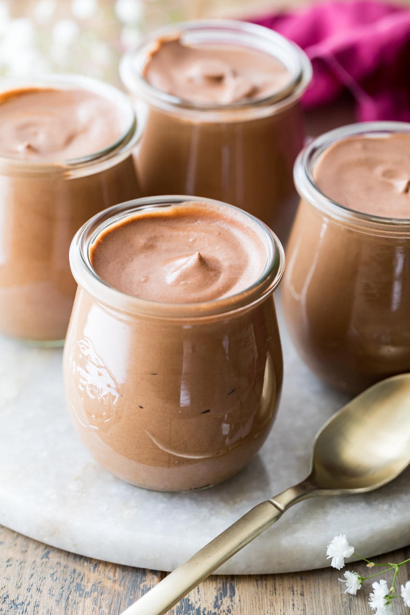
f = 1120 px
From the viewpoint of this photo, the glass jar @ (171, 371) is 0.356 meters away.
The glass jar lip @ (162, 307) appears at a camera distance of 0.347 meters.
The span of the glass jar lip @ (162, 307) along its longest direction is 0.069 meters.
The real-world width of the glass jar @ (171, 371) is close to 0.072 meters.
